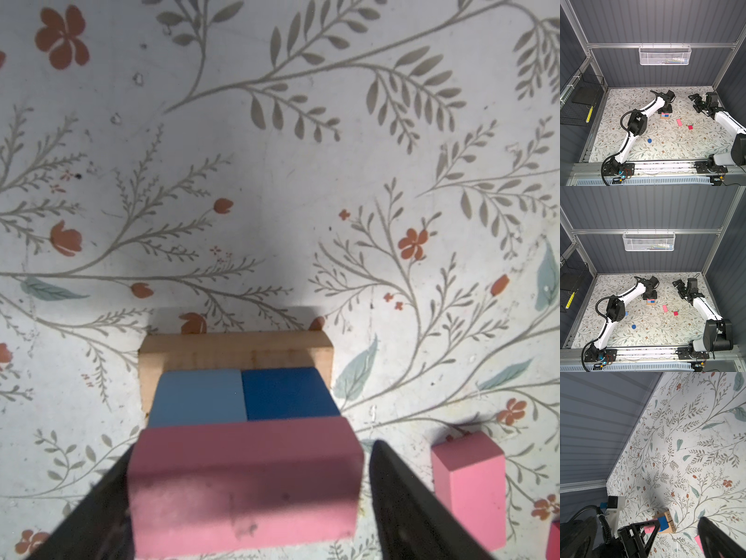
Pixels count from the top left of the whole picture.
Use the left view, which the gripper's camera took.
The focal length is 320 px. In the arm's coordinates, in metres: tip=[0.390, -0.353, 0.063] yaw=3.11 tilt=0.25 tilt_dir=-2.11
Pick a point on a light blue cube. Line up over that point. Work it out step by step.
Light blue cube: at (197, 397)
Where the gripper would land: (255, 462)
Gap right in the picture ≈ -0.017 m
Gap up in the picture ≈ 0.011 m
Picture right, in the arm's axes = (cos(yaw), sin(yaw)) = (cos(3.11), sin(3.11)) = (-1.000, 0.032)
Picture up, in the arm's axes = (-sin(yaw), cos(yaw)) = (-0.032, -1.000)
Move = gap right × picture right + gap up × picture up = -0.017 × (-1.000, 0.032) + 0.011 × (-0.032, -1.000) = (0.017, -0.012) m
Goal = tip + move = (0.390, -0.353) + (0.017, -0.012) = (0.407, -0.365) m
Length of the move = √(0.017² + (-0.012)²) = 0.021 m
Lined up to begin with (within 0.02 m)? 0.021 ≥ 0.02, so no
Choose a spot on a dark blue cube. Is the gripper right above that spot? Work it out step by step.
Dark blue cube: at (287, 392)
Where the gripper would land: (255, 462)
Gap right in the picture ≈ 0.014 m
Gap up in the picture ≈ 0.010 m
Picture right, in the arm's axes = (cos(yaw), sin(yaw)) = (cos(3.11), sin(3.11)) = (-1.000, 0.032)
Picture up, in the arm's axes = (-sin(yaw), cos(yaw)) = (-0.032, -1.000)
Move = gap right × picture right + gap up × picture up = 0.014 × (-1.000, 0.032) + 0.010 × (-0.032, -1.000) = (-0.014, -0.010) m
Goal = tip + move = (0.390, -0.353) + (-0.014, -0.010) = (0.376, -0.363) m
Length of the move = √((-0.014)² + (-0.010)²) = 0.017 m
Lined up (within 0.02 m)? 0.017 < 0.02, so yes
